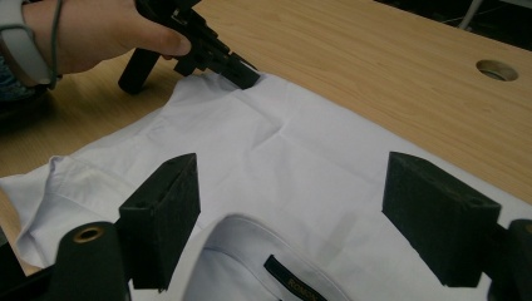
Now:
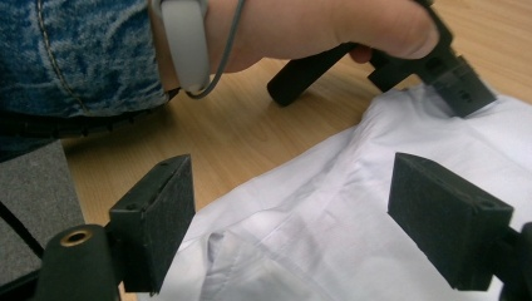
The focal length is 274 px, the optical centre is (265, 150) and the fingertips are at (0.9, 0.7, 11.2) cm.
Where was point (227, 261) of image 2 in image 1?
[65, 168]
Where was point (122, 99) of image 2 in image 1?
out of view
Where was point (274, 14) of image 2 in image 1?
[77, 34]
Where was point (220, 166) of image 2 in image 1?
[83, 134]
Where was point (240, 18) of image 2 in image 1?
[56, 37]
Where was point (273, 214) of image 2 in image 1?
[103, 149]
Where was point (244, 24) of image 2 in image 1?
[60, 41]
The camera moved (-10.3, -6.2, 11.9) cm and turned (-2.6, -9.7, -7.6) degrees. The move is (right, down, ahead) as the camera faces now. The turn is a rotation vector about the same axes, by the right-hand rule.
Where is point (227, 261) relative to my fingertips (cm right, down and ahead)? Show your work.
Match in image 1: (65, 168)
Lens distortion: small
With the camera's turn undone = (65, 168) rotated by (2.6, 9.7, 7.6) degrees = (129, 133)
Shift in y = 133 - 261 = -128 px
Pixels from centre = 133 - 150 = -17 px
Depth = (focal length × move down - pixels from centre × move ahead) / shift = (274 × (-6.2) - (-17) × 11.9) / (-128) = (-1698.8 - (-202.3)) / (-128) = -1496.5 / (-128) = 11.7 cm
Right of the camera = (x - centre x) × depth / focal length = (227 - 265) × 11.7 / 274 = -1.6 cm
Down from the camera = (y - centre y) × depth / focal length = (261 - 150) × 11.7 / 274 = 4.7 cm
Offset = (right, down, depth) - fingertips = (-1.6, 4.7, 11.7) - (0.9, 0.7, 11.2) = (-2.5, 4.0, 0.5) cm
Between the fingers? no
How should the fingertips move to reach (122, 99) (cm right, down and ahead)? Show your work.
Match in image 1: out of view, so can't triangulate
Depth ≈ 14.4 cm
Right of the camera = (x - centre x) × depth / focal length = (122 - 265) × 14.4 / 274 = -7.5 cm
Down from the camera = (y - centre y) × depth / focal length = (99 - 150) × 14.4 / 274 = -2.7 cm
Offset = (right, down, depth) - fingertips = (-7.5, -2.7, 14.4) - (0.9, 0.7, 11.2) = (-8.4, -3.4, 3.2) cm
Between the fingers? no
